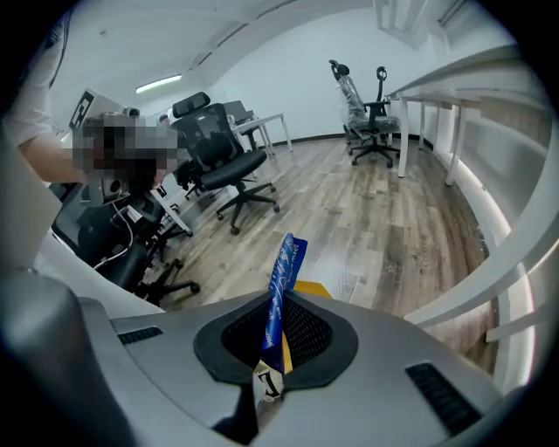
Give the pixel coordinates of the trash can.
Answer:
(311, 288)

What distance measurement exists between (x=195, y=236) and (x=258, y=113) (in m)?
3.349

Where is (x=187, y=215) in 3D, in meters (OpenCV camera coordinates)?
(-1.396, -0.173, 1.765)

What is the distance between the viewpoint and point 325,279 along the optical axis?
57.7 cm

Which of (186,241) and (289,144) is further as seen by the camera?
(289,144)

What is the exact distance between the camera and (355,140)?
2.009 m

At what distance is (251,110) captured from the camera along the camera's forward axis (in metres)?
1.967

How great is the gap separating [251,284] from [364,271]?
579 millimetres

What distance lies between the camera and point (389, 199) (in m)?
0.792

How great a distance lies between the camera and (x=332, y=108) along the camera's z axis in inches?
78.24

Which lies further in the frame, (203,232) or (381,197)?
(203,232)

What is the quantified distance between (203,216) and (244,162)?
1007mm

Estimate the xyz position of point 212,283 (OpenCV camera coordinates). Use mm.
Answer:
(-430, 364, 760)

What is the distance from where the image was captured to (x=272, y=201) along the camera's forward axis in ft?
3.503

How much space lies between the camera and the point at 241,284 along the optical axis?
0.700 meters

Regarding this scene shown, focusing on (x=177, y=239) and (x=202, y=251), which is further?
(x=177, y=239)

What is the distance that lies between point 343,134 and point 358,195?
225.4cm

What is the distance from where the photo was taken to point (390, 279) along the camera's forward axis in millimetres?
461

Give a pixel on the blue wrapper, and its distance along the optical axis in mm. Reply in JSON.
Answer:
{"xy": [285, 279], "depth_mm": 105}
